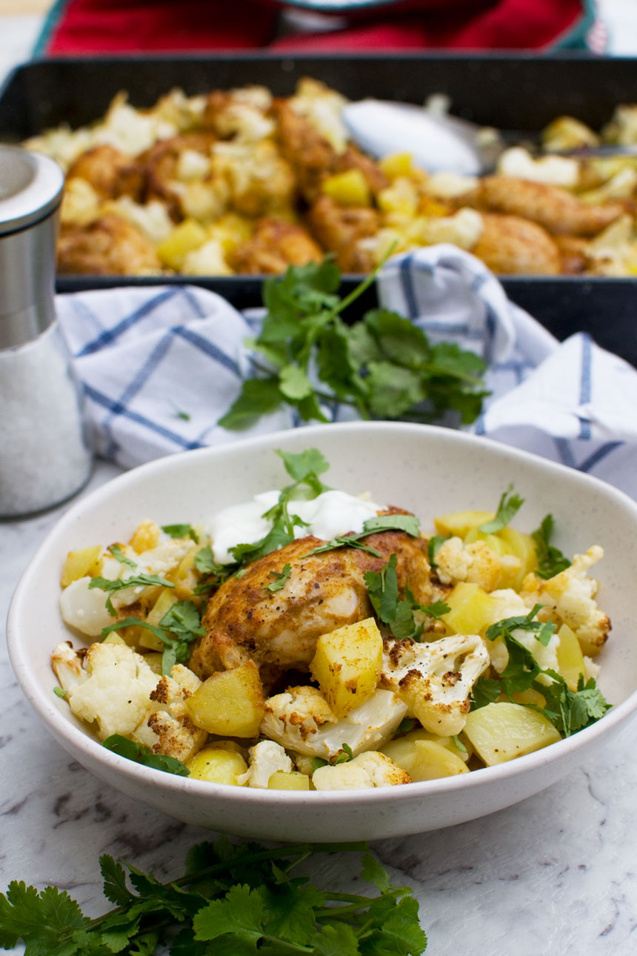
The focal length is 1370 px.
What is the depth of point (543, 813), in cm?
47.0
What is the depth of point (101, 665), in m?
0.46
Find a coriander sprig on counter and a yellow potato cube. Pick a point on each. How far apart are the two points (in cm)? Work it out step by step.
Coriander sprig on counter: pixel (350, 359), depth: about 60.1 cm
Yellow potato cube: pixel (349, 665), depth: about 43.4 cm
Offset across the image: about 11.1 cm
Depth offset = 60.1 - 43.4 = 16.7 cm
Straight-line distance = sqrt(offset across the image^2 + depth offset^2) = sqrt(11.1^2 + 16.7^2) = 20.1 cm
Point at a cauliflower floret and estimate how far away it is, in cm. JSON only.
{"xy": [324, 728], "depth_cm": 44.1}
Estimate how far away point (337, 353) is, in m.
0.60
